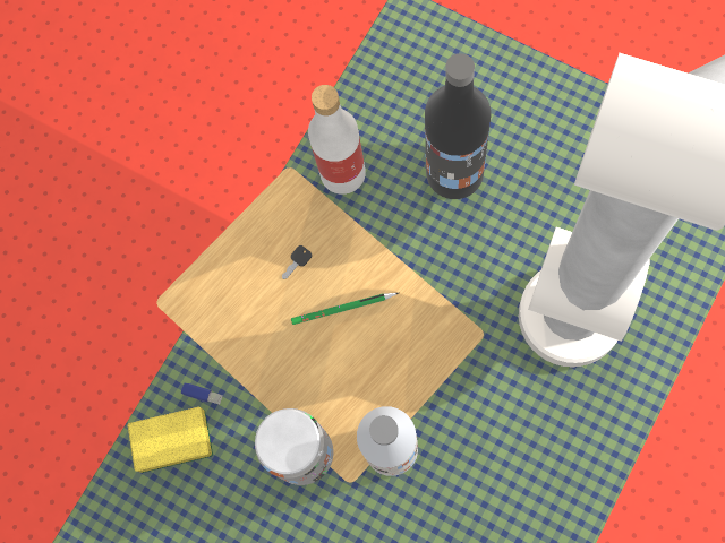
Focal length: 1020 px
### Kindly provide the distance between the point at (263, 361) and the jar located at (293, 447).
0.2 meters

### From the camera's point of view, is the point at (640, 167) or the key located at (298, 259) farther away?
1: the point at (640, 167)
2: the key located at (298, 259)
2

### In this picture, how far from the camera is the plug located at (201, 394)?
1: 1.3 meters
2: 0.6 meters
3: 0.1 meters
4: 0.3 meters
1

### farther from camera: the point at (263, 361) than the point at (410, 447)?
1: No
2: Yes
2

